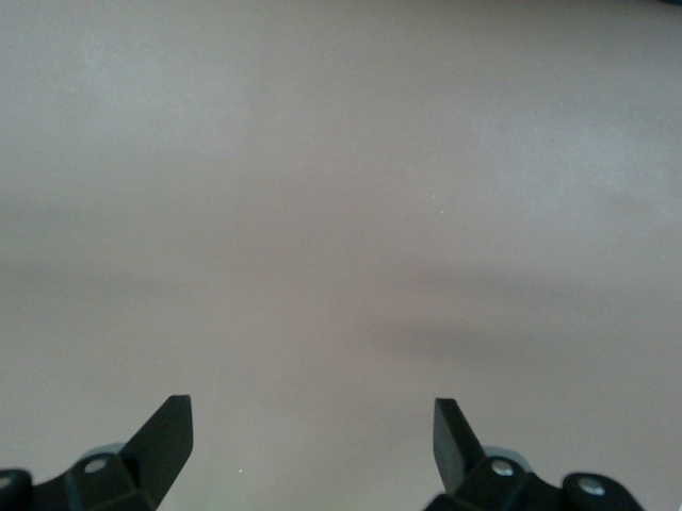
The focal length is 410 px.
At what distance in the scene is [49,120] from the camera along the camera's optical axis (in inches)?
19.69

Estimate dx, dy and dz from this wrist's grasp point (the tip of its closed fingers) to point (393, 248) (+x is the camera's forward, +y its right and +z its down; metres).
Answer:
(0.382, 0.077, -0.071)

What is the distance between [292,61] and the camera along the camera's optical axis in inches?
19.46

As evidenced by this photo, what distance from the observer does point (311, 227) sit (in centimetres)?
53.7

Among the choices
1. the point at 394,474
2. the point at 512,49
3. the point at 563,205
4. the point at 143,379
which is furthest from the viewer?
the point at 394,474

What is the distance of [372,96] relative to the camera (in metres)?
0.505

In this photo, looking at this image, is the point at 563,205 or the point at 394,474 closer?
the point at 563,205

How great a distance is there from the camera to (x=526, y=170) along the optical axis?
1.735 feet

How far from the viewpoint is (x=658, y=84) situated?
51.1 cm

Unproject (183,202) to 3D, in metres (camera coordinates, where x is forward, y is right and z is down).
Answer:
(0.525, -0.204, -0.070)

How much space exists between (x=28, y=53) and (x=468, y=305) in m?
0.629

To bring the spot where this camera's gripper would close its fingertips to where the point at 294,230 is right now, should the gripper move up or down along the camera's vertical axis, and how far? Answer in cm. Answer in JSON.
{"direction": "up", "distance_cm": 9.4}

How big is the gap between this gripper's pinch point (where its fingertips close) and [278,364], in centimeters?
42.8

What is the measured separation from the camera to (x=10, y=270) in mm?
537

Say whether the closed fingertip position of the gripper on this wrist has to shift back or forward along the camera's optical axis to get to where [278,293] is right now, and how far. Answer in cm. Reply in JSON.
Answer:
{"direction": "forward", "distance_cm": 39.0}

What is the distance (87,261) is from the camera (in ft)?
1.764

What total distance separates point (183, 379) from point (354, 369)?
240 millimetres

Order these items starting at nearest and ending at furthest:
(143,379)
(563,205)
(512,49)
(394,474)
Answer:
(512,49) → (563,205) → (143,379) → (394,474)

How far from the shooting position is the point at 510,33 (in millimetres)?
494

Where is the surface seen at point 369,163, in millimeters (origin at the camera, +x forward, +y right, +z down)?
(522, 32, -119)

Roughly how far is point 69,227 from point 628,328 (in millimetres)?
770

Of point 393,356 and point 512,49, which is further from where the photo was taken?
point 393,356

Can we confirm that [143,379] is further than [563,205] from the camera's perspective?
Yes

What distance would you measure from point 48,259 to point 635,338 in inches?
31.93

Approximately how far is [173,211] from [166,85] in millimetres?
152

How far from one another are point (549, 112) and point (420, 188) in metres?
0.187

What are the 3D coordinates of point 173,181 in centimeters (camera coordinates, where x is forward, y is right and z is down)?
(52.0, -21.6, -9.6)
